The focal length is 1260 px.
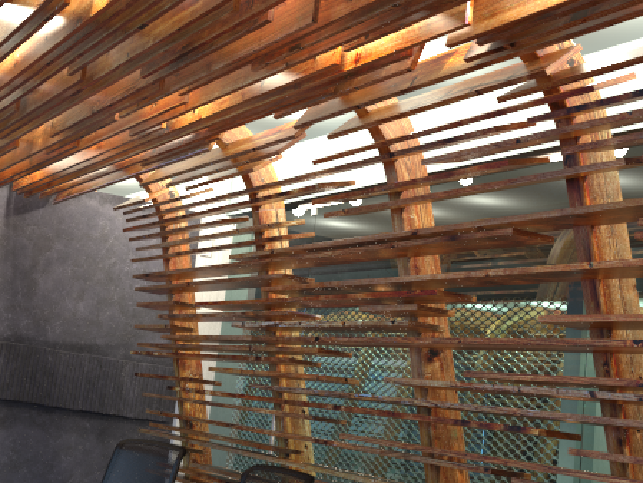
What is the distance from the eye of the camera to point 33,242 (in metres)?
10.4

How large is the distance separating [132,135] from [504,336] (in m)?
2.39

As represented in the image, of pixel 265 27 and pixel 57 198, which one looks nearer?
pixel 265 27

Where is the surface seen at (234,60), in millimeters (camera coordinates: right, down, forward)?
(-372, -771, 5346)

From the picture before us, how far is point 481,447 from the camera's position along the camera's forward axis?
24.1ft

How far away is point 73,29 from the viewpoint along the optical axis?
514 cm

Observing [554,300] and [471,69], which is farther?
[554,300]

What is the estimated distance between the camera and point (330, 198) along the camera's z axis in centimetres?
650

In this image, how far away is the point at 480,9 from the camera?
471 centimetres

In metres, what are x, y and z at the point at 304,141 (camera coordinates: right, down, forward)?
(-0.13, -0.79, 9.90)

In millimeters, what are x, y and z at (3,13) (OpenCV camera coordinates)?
(-1451, -1030, 5575)

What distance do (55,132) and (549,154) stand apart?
2.88 meters

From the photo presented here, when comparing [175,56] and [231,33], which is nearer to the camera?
[231,33]

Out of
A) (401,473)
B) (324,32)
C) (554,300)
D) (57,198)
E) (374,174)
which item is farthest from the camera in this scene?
(57,198)

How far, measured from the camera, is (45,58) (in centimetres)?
586

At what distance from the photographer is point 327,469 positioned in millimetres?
6835

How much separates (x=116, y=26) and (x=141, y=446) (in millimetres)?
3444

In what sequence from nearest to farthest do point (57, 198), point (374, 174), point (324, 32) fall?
point (324, 32), point (374, 174), point (57, 198)

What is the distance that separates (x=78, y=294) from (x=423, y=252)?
16.9ft

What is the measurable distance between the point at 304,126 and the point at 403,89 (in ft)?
3.26

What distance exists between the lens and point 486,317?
7.50 m

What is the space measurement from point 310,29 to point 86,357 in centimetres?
622

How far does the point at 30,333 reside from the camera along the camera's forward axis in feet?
33.9
